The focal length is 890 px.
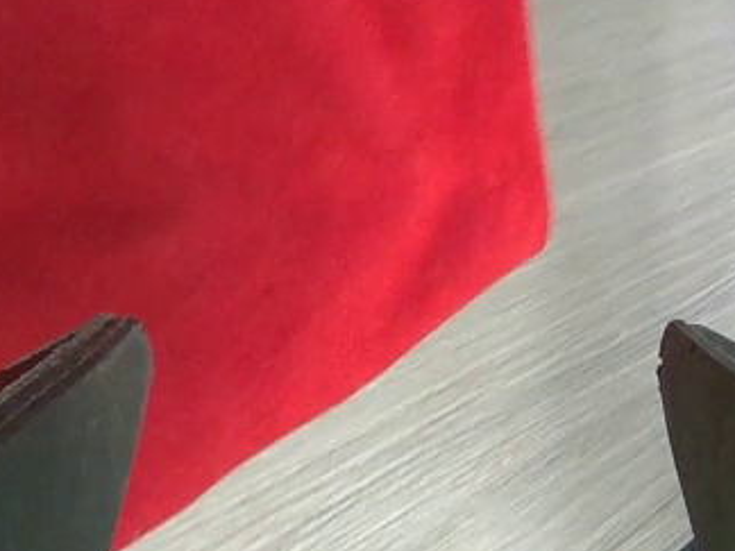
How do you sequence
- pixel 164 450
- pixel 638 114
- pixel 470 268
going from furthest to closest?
pixel 638 114 > pixel 470 268 > pixel 164 450

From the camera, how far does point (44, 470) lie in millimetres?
110

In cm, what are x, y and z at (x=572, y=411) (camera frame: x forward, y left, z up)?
(35.3, -8.2, -5.4)

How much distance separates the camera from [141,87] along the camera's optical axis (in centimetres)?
18.3

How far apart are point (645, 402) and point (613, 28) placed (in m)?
0.165

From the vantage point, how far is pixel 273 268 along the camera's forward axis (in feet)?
0.686

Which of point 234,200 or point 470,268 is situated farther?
point 470,268

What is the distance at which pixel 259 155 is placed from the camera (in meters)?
0.200

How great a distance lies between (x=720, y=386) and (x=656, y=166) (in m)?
0.253

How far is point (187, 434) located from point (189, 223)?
50 mm

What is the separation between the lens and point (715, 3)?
1.169ft

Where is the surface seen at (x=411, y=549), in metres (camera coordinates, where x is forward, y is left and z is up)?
(0.311, -0.016, -0.094)

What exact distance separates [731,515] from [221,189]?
0.409 ft

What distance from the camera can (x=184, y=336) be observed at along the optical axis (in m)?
0.202

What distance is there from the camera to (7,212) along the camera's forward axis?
17.6cm

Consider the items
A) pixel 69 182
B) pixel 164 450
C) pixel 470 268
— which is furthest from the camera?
pixel 470 268

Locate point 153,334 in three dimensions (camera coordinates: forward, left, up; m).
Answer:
(0.198, 0.046, -0.013)

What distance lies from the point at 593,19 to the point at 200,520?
211 millimetres

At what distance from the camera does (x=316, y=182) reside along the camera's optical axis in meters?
0.211

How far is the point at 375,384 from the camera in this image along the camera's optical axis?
0.282 meters

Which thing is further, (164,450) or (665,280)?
(665,280)

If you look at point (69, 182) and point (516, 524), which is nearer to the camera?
point (69, 182)

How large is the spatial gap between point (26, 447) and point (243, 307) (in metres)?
0.104
